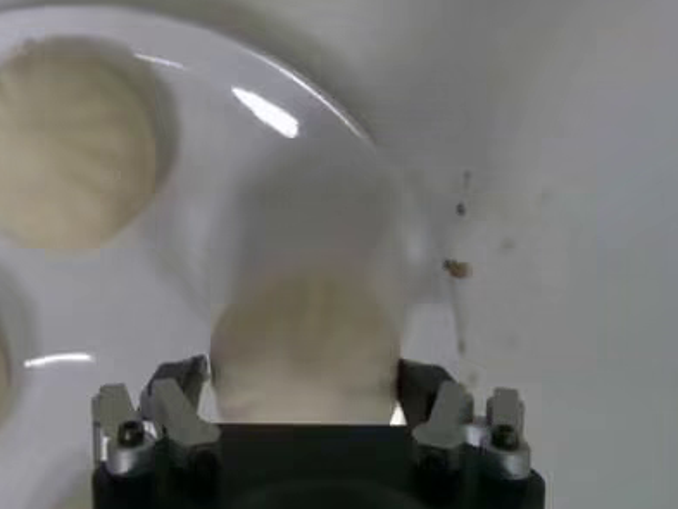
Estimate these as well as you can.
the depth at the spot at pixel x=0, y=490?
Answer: Estimated at 0.247 m.
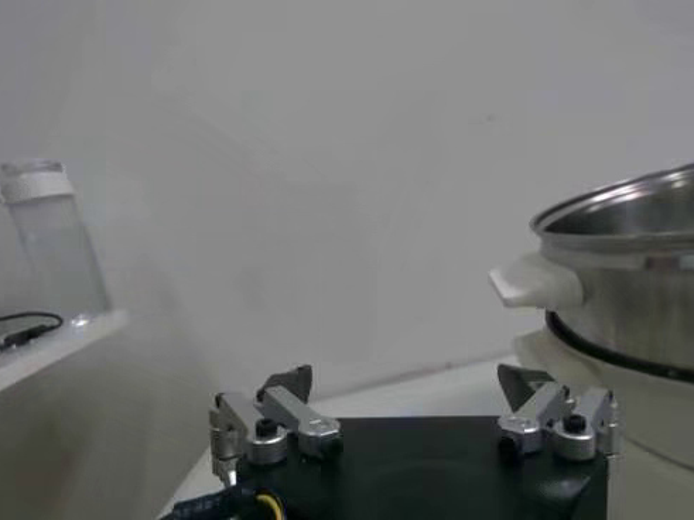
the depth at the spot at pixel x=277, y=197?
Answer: Estimated at 0.649 m.
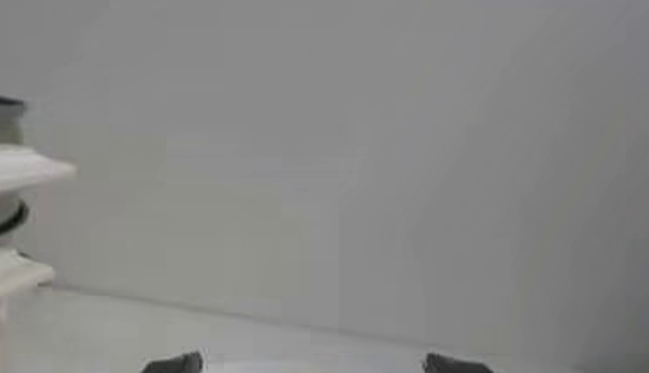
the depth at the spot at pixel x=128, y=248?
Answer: Estimated at 0.611 m.
